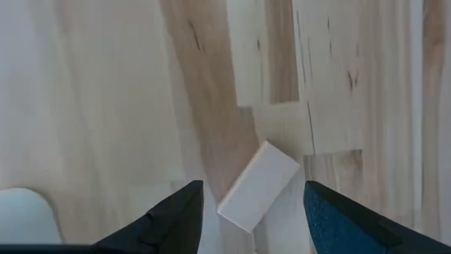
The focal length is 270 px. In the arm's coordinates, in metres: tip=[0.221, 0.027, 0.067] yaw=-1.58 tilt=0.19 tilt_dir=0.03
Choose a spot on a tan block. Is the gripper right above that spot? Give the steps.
Tan block: pixel (258, 186)
Going straight down, the gripper lands at: (249, 157)
Offset right in the picture ~ 0.006 m
Offset up in the picture ~ -0.019 m
Picture right, in the arm's axes = (cos(yaw), sin(yaw)) = (cos(-1.58), sin(-1.58)) = (-0.009, -1.000)
Picture up, in the arm's axes = (-sin(yaw), cos(yaw)) = (1.000, -0.009)
Move = offset right * picture right + offset up * picture up = 0.006 * (-0.009, -1.000) + (-0.019) * (1.000, -0.009) = (-0.019, -0.006) m
Target = tip + move = (0.221, 0.027) + (-0.019, -0.006) = (0.202, 0.021) m
Length of the move = sqrt((-0.019)**2 + (-0.006)**2) = 0.01992 m
Lined up (within 0.02 m)? 0.01992 < 0.02, so yes
